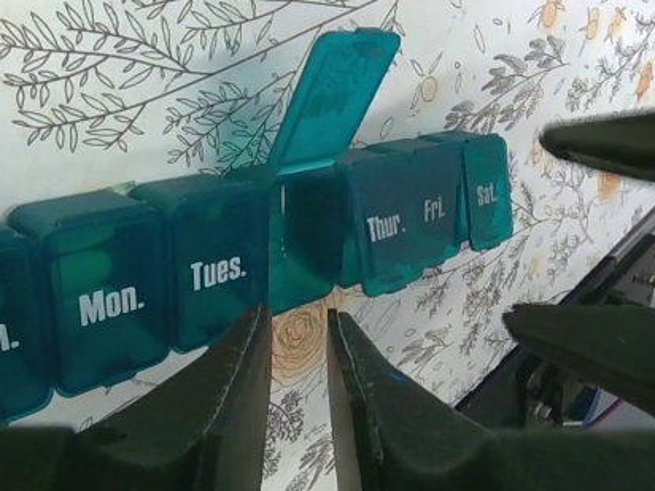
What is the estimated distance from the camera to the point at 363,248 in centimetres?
18.3

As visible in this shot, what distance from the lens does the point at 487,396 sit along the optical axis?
1.136ft

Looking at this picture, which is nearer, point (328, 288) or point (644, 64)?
point (328, 288)

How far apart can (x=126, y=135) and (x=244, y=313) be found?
52 mm

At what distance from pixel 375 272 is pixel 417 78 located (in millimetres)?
77

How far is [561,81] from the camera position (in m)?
0.302

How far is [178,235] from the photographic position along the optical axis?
5.48 inches

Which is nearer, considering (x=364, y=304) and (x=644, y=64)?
(x=364, y=304)

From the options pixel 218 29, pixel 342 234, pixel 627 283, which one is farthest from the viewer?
pixel 627 283

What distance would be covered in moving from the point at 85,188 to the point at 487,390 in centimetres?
26.3

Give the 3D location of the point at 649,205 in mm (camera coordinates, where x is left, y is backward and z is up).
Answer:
(-231, -455, 29)

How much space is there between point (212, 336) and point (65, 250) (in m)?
0.047

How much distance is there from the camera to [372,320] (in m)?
0.245

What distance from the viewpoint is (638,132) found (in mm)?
139

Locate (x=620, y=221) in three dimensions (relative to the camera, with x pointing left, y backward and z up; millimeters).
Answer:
(-196, -422, 16)

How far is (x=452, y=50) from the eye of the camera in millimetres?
233

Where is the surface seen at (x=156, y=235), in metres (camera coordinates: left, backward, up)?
(0.037, -0.135, 0.002)

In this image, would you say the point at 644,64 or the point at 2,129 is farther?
the point at 644,64

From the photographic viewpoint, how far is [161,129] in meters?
0.155

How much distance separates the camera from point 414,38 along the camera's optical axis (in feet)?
0.705

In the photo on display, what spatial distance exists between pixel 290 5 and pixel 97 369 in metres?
0.109

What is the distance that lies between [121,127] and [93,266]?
1.51 inches

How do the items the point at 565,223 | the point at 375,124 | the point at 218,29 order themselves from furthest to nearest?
the point at 565,223 → the point at 375,124 → the point at 218,29
